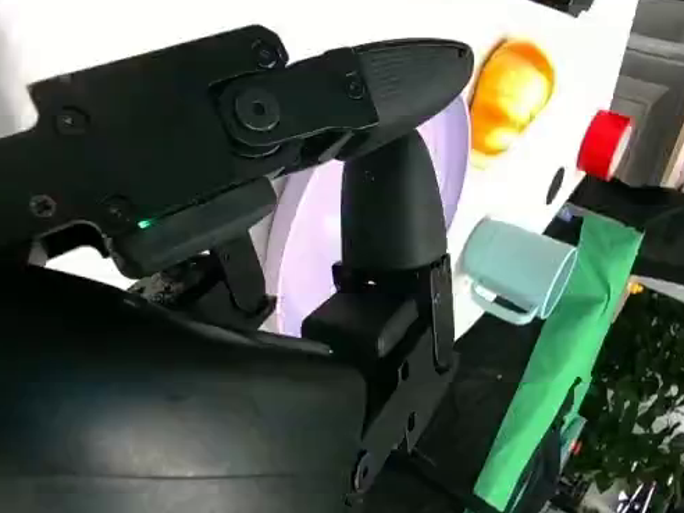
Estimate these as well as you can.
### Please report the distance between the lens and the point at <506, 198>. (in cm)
59 centimeters

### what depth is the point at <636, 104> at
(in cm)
198 centimeters

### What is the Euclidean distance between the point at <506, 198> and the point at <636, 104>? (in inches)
69 inches

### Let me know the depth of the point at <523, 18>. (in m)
0.43 meters

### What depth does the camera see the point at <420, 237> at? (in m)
0.11 meters

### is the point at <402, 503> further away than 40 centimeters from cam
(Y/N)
Y

